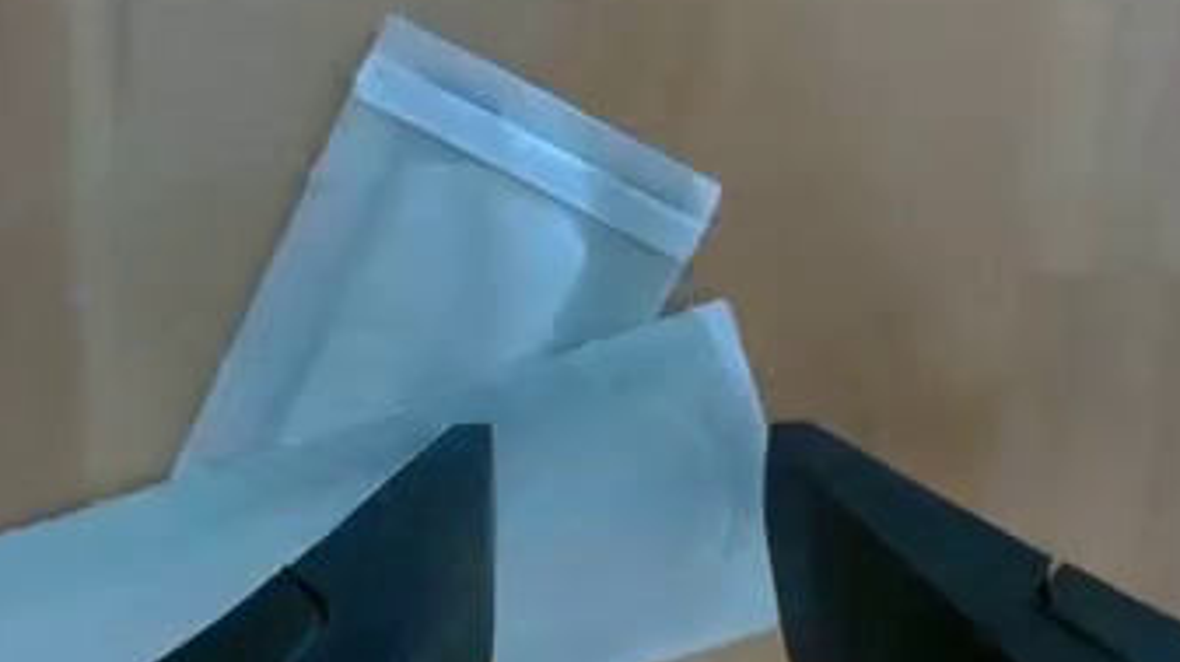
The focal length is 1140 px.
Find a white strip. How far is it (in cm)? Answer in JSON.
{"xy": [393, 89], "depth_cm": 10.4}
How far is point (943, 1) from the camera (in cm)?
10.4
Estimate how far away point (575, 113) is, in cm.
10.5
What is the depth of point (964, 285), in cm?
10.9
